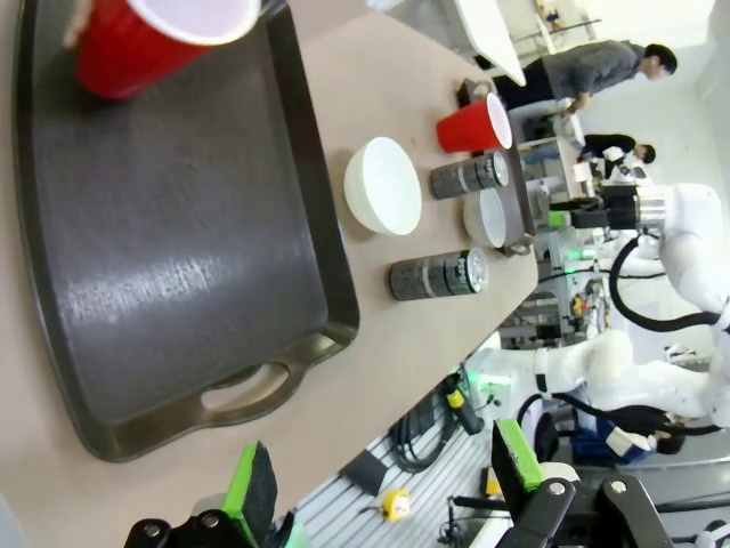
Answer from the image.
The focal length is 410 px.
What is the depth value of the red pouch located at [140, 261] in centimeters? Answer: Red pouch not visible.
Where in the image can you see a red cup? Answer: [148, 41]
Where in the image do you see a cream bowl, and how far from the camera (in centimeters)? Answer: [383, 184], 43.8 cm
